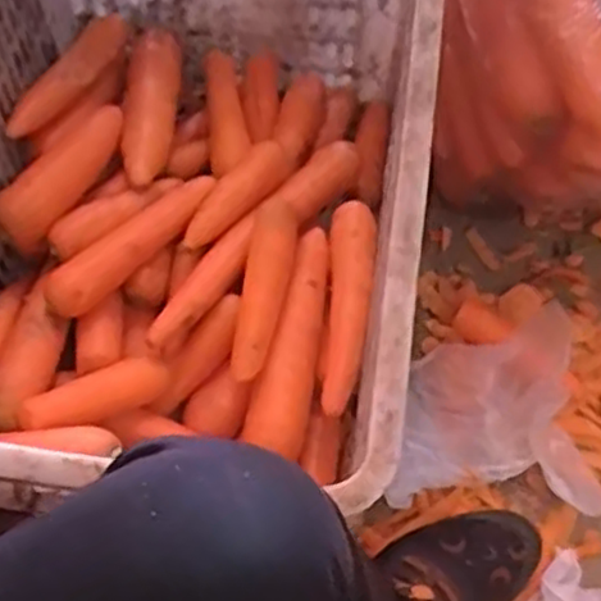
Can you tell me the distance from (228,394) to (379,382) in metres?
0.24

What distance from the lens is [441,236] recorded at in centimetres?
83.9

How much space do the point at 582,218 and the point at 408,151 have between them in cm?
36.7

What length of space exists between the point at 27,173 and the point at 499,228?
0.43 metres

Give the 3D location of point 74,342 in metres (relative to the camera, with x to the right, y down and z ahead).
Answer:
(-0.178, 0.034, 0.691)

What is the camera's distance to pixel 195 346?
69.8cm

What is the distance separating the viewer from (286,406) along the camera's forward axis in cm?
67.9

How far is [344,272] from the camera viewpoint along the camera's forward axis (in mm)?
701

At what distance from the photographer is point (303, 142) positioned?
32.22 inches

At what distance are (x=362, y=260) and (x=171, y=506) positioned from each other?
43.4cm

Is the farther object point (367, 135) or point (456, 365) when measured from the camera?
point (367, 135)

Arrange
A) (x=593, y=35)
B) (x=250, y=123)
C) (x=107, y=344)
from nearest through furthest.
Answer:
1. (x=593, y=35)
2. (x=107, y=344)
3. (x=250, y=123)

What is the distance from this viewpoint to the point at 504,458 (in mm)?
730

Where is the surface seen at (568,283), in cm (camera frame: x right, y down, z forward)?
(24.4, -1.2, 82.8)

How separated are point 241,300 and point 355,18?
28.4 centimetres

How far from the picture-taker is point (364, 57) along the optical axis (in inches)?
32.97

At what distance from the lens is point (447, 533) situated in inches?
26.13

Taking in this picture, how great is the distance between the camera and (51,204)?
0.74m

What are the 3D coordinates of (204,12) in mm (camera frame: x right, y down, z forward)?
(-86, -249, 818)

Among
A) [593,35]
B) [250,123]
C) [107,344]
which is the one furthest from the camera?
[250,123]

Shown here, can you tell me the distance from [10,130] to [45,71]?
3.03 inches

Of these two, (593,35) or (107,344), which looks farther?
(107,344)

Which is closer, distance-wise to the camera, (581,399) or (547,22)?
(547,22)
